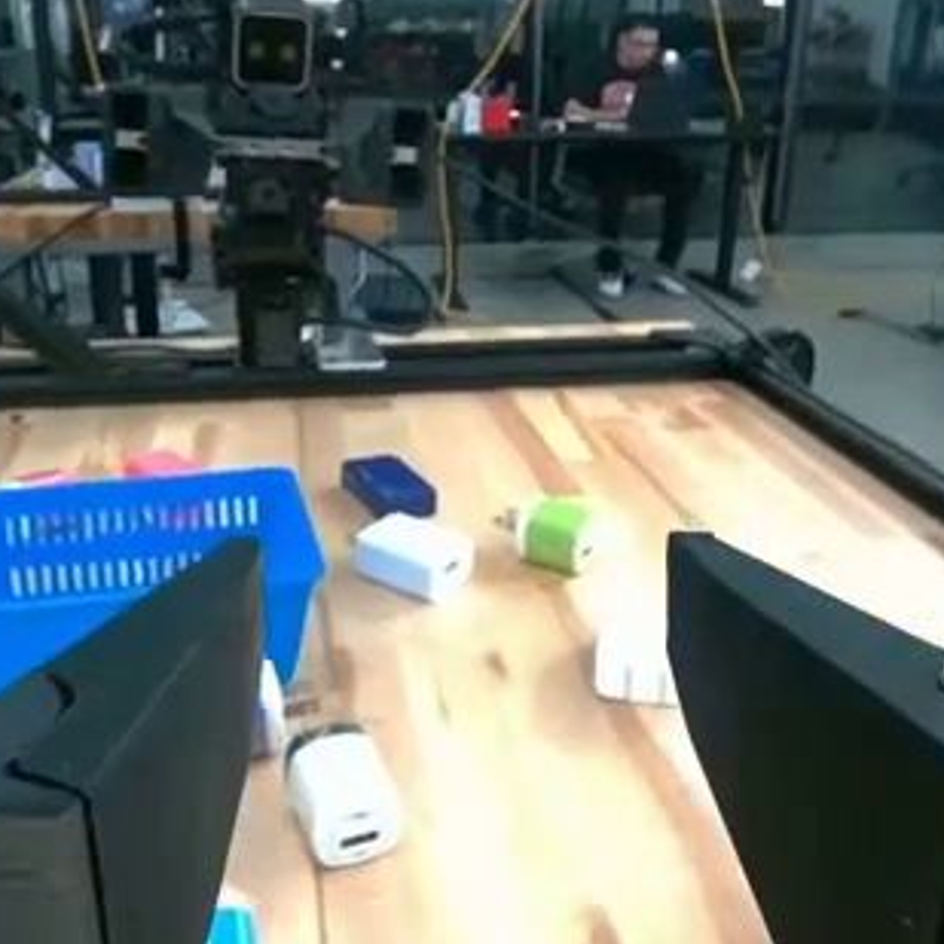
length estimate for the white plug at (413, 554): 58 mm.
width (the white plug at (413, 554)): 39 mm.
